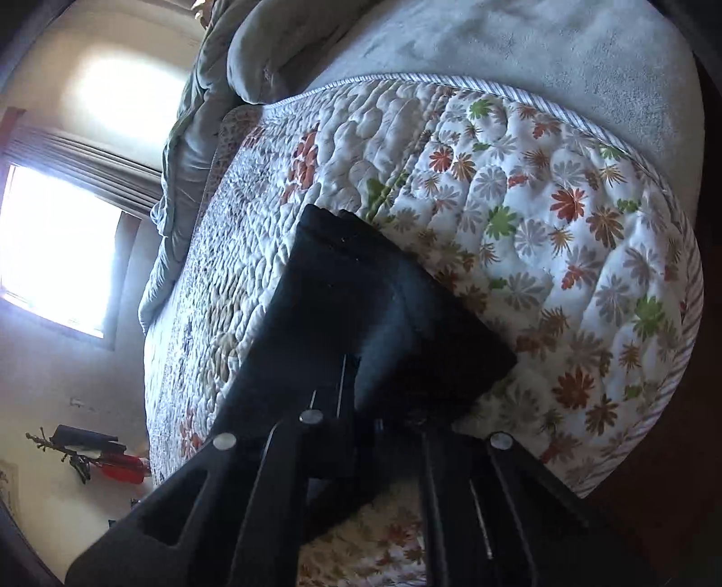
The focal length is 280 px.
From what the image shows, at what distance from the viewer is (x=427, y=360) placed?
9.4cm

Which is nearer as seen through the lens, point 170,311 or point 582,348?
point 582,348

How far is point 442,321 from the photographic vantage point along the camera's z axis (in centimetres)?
9.2

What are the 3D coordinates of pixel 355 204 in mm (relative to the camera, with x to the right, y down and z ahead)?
(-4, -51, 150)

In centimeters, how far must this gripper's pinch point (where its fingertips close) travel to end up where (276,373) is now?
5.3

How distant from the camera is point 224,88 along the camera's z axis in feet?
1.473

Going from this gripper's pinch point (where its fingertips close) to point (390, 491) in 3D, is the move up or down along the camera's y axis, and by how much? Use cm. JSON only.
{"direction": "down", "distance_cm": 4.6}

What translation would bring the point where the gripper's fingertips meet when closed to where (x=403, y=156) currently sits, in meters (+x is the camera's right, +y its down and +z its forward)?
(0.020, -0.110, 0.004)

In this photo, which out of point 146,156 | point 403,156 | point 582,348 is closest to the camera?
point 582,348

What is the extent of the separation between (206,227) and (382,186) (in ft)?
1.761

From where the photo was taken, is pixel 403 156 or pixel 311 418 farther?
pixel 403 156

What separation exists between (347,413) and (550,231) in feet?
0.304

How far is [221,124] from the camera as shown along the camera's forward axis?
48.4 cm

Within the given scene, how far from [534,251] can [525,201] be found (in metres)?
0.019

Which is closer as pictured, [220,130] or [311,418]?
[311,418]

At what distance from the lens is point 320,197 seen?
0.169 metres

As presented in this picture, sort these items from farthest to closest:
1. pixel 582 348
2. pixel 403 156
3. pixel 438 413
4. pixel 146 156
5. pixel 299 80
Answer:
pixel 146 156 → pixel 299 80 → pixel 403 156 → pixel 438 413 → pixel 582 348

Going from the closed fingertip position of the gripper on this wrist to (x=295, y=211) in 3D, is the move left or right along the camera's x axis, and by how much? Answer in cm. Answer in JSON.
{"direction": "left", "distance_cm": 5.0}

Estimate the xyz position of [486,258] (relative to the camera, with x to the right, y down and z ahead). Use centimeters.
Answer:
(4.5, -1.4, 9.4)

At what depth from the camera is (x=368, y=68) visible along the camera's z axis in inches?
7.64

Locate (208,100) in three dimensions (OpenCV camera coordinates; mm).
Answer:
(-366, -460, 458)

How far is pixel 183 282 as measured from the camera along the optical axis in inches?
25.81

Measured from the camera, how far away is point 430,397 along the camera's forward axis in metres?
0.093

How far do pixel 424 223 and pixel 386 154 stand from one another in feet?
0.179

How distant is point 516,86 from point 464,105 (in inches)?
1.22

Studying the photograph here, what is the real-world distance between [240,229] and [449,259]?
0.279m

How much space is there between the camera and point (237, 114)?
18.97 inches
